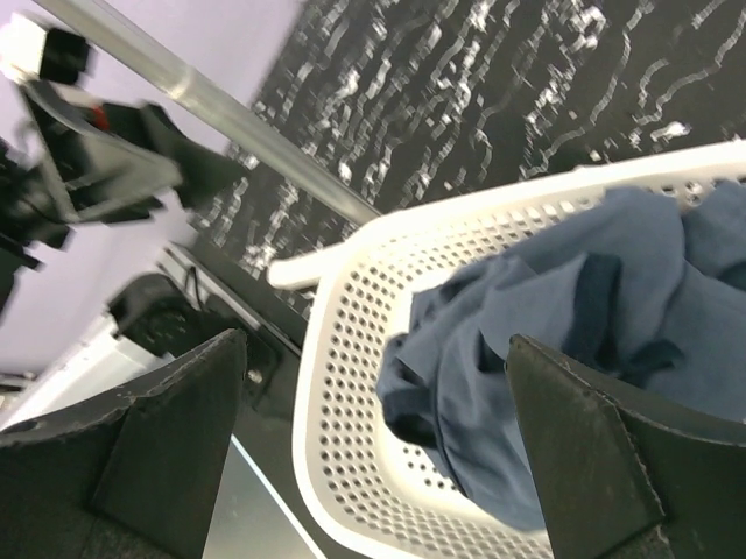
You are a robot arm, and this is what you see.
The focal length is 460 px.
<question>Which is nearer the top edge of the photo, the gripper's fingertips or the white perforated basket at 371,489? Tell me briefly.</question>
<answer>The gripper's fingertips are nearer the top of the photo than the white perforated basket at 371,489.</answer>
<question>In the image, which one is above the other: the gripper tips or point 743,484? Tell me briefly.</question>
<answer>The gripper tips appear above point 743,484 in the image.</answer>
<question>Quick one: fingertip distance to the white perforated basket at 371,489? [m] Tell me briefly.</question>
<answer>Measured at the fingertips, my distance to the white perforated basket at 371,489 is 0.252 metres.</answer>
